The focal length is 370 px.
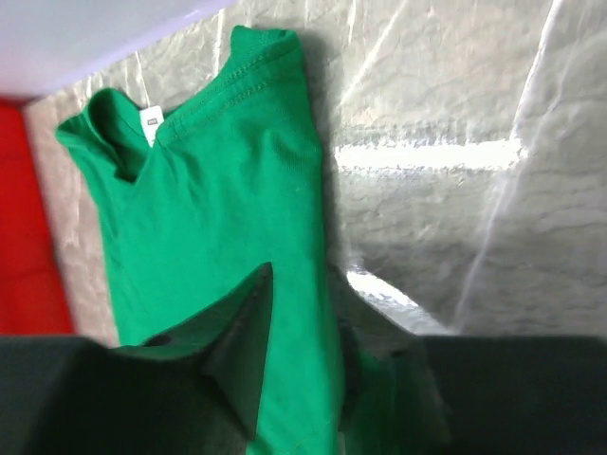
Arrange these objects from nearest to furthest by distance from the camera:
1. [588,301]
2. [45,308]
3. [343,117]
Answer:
[588,301], [343,117], [45,308]

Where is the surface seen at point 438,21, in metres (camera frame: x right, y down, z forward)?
(0.039, -0.063, 0.114)

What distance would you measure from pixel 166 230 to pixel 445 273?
17.4 cm

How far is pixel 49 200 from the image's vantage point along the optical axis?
457mm

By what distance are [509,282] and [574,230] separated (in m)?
0.02

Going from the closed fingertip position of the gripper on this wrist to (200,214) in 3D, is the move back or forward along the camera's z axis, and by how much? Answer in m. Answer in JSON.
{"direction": "forward", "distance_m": 0.054}

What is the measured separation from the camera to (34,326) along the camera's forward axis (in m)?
0.47

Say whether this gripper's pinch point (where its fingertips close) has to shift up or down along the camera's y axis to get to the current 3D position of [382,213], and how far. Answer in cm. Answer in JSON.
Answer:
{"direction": "up", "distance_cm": 2.3}

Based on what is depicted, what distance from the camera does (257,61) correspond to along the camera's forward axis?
14.2 cm

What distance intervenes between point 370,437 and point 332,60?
5.06 inches

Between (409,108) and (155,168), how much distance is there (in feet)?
0.52

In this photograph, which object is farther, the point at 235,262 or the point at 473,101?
the point at 235,262

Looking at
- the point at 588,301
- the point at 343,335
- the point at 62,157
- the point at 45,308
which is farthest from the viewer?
the point at 45,308

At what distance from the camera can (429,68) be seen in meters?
0.12

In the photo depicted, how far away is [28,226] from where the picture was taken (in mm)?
457

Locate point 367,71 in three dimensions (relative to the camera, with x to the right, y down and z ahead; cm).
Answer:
(2.0, -5.5, 13.4)

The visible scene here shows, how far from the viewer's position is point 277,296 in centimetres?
17.5

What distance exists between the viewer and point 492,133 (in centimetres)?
11.1

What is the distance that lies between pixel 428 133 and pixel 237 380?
0.10 metres

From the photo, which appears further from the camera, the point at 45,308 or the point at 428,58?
the point at 45,308

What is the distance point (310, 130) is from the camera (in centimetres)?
14.8

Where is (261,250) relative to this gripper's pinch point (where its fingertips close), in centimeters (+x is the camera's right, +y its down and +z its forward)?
(-1.8, -0.6, 2.8)

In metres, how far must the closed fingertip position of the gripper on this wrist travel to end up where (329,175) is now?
0.04

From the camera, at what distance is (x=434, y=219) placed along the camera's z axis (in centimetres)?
12.9

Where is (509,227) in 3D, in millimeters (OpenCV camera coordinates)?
(61, 1, 113)

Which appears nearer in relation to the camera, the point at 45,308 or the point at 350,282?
the point at 350,282
